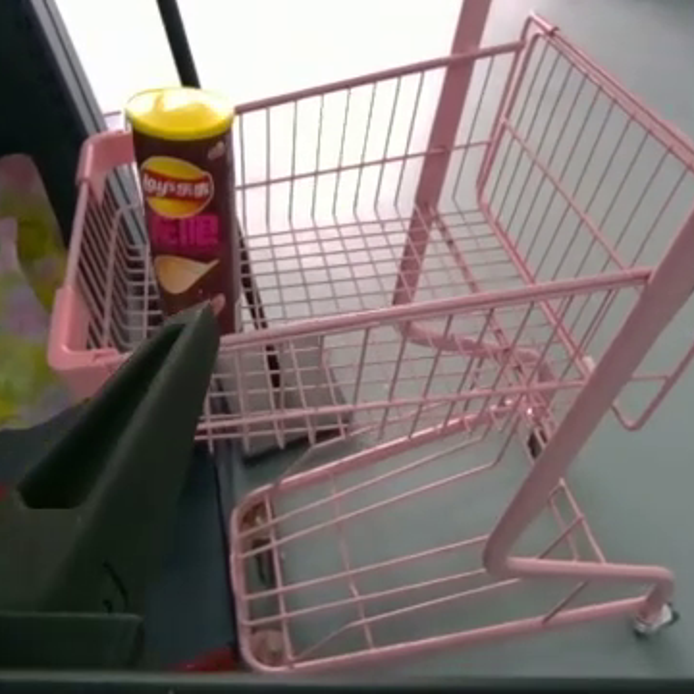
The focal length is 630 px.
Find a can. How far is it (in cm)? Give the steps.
Position in the image: (182, 116)
Opposite edges: (145, 212), (233, 208)
Span in pixels = √((233 - 145)² + (212 - 208)²) = 88 px
Real span ≈ 6.2 cm
Depth = focal length · real span / span in pixels = 630 · 6.2 / 88 = 44.4 cm
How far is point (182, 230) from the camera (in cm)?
45.7
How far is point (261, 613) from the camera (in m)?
0.901
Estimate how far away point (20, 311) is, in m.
0.552
